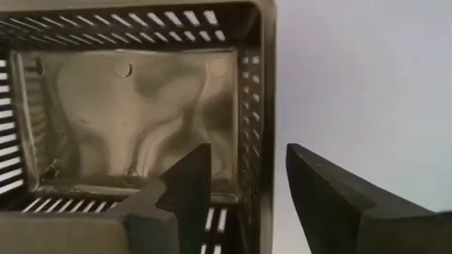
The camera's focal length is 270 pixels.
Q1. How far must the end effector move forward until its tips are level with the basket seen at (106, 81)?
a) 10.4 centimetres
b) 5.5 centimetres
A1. b

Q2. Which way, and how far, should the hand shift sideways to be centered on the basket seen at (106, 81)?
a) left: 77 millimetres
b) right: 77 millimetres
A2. a

